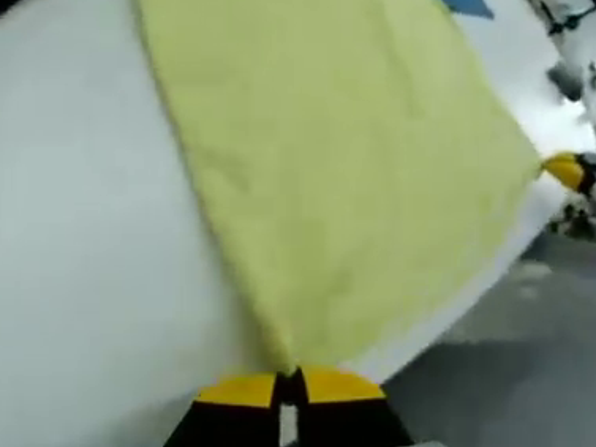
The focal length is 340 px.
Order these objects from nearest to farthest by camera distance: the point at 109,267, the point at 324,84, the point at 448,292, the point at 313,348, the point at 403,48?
the point at 109,267, the point at 313,348, the point at 324,84, the point at 448,292, the point at 403,48

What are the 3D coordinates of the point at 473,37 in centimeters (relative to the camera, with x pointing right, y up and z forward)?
(25.4, 26.5, 38.3)

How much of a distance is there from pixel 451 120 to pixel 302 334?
0.220 meters

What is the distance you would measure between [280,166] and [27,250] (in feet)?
0.387

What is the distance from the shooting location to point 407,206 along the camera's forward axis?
0.201 meters

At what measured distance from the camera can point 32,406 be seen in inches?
3.41

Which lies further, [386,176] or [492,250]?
[492,250]

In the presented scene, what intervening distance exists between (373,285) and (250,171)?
0.087 m

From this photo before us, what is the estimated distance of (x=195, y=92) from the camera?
0.143m

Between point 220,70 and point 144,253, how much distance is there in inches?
3.73

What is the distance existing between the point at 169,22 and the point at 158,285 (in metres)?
0.131

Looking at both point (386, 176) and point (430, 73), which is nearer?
point (386, 176)

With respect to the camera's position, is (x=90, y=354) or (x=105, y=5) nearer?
(x=90, y=354)

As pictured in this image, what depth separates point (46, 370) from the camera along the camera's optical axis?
9.4 centimetres

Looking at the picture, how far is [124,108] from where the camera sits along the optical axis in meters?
0.130

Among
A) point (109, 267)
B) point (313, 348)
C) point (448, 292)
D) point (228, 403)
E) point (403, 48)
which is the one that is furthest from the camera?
point (403, 48)

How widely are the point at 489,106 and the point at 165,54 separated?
33.7 cm

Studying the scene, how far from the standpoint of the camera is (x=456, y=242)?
227 mm

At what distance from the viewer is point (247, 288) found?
14.1 centimetres

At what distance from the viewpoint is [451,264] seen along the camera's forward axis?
220mm

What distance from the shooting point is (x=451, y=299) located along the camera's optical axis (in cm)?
21.8

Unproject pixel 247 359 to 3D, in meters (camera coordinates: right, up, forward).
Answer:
(-0.022, -0.059, 0.137)

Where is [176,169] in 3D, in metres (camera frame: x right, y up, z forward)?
(-0.052, 0.023, 0.138)
